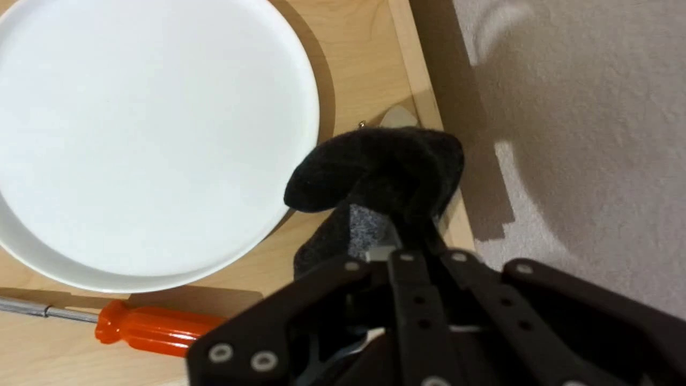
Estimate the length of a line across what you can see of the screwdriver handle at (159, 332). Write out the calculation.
True size ~ 2.9 cm
Edges: (156, 353), (163, 308)
Size in the image = sqrt((163 - 156)**2 + (353 - 308)**2) = 46 px
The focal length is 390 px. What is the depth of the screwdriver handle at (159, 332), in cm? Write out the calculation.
Distance = focal length * true size / size in the image = 390 * 2.9 / 46 = 24.6 cm
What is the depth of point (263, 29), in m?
0.323
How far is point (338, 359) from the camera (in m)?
0.114
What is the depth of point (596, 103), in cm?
31.2
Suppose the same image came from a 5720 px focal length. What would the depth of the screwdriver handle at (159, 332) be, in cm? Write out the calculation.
Distance = focal length * true size / size in the image = 5720 * 2.9 / 46 = 360.6 cm
